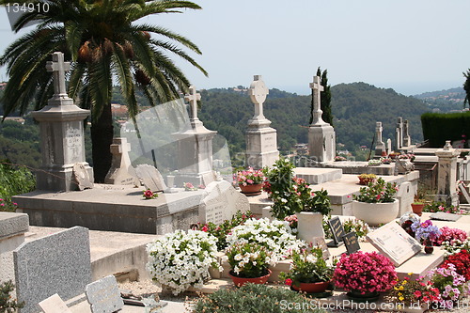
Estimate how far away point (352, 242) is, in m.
7.58
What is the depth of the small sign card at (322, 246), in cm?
755.5
